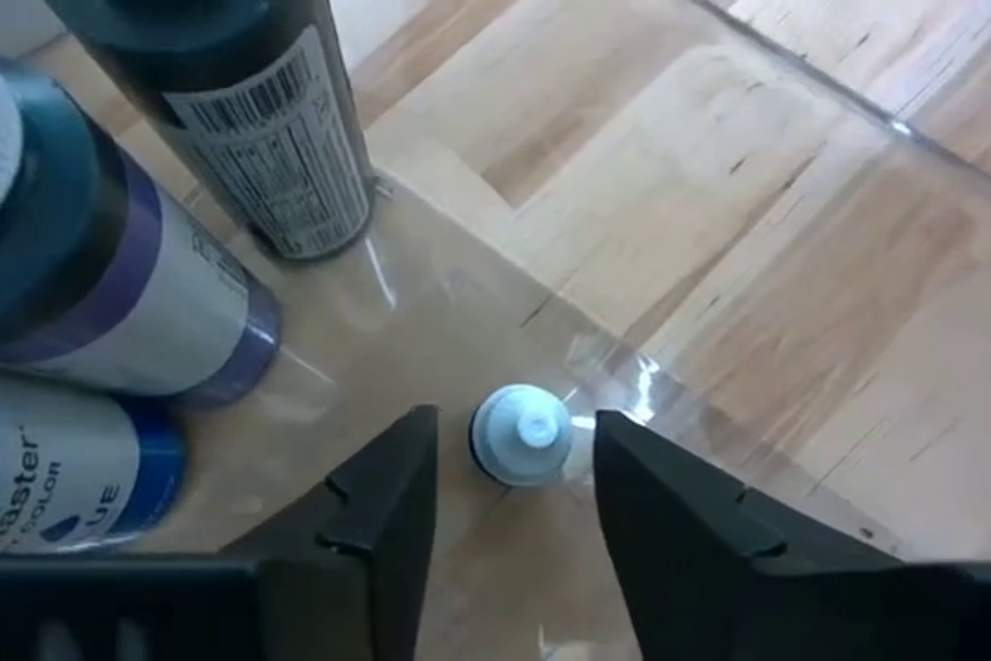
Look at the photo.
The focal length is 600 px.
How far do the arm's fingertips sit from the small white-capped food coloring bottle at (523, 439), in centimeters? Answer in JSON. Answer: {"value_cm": 1.3}
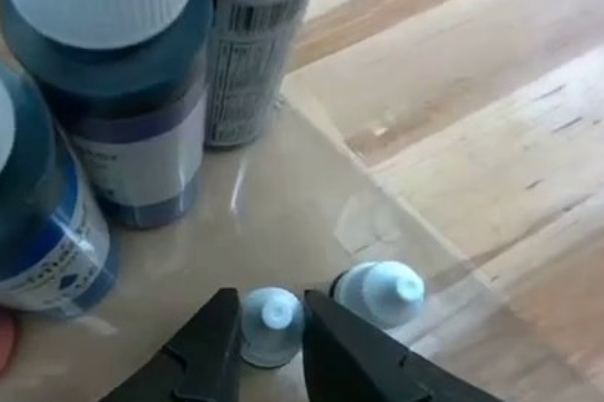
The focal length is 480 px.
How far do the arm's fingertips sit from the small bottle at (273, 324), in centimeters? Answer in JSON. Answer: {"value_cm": 0.9}
